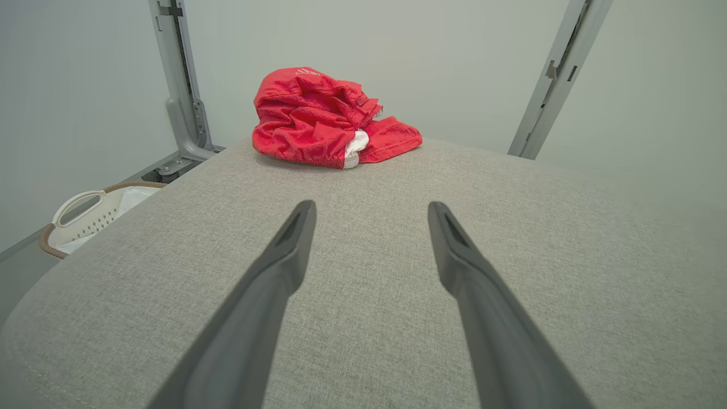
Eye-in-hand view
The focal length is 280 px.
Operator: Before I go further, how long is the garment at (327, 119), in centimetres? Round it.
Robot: 25 cm
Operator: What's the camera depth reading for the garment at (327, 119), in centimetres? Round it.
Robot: 36 cm
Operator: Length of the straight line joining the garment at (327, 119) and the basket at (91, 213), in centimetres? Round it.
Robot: 63 cm
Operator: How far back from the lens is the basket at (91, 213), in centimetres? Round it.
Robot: 60 cm
